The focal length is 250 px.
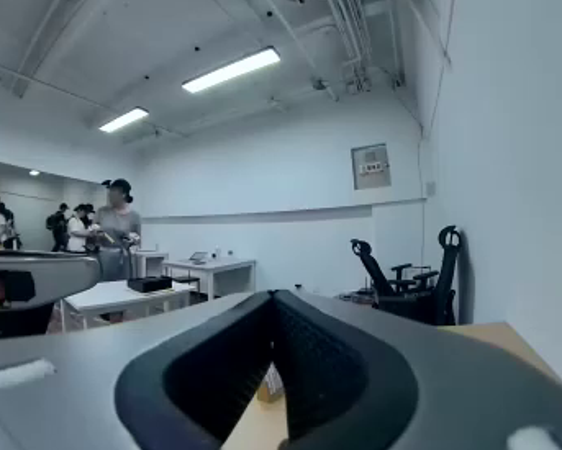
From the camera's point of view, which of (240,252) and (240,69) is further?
(240,252)

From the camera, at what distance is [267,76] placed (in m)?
2.848

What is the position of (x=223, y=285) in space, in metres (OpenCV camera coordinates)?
(-0.916, 0.998, 4.020)

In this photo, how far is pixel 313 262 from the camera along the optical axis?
3.390 m

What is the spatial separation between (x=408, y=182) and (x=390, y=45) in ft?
5.247

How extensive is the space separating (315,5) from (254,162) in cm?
234.4

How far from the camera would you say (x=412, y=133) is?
267.7cm

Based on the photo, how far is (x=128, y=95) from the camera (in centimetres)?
321.4

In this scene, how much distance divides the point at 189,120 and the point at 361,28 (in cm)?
317.1

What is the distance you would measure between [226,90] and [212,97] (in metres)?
0.305

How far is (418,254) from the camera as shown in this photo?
2.708 meters

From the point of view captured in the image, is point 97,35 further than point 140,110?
No

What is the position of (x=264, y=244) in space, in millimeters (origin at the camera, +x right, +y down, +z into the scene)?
(-242, 296, 3726)

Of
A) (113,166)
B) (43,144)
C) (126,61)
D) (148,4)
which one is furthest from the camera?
(113,166)

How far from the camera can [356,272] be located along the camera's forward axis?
3.133 m

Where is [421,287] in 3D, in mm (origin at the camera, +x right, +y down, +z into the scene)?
(1226, 584, 2061)

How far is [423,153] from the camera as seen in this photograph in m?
2.592

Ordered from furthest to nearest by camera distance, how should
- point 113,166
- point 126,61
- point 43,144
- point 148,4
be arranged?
point 113,166
point 43,144
point 126,61
point 148,4

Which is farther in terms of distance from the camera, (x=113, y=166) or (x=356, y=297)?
(x=113, y=166)

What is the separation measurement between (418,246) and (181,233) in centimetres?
390.8

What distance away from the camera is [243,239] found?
3.896 metres

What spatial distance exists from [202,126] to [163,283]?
10.703ft

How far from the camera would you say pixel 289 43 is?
89.41 inches
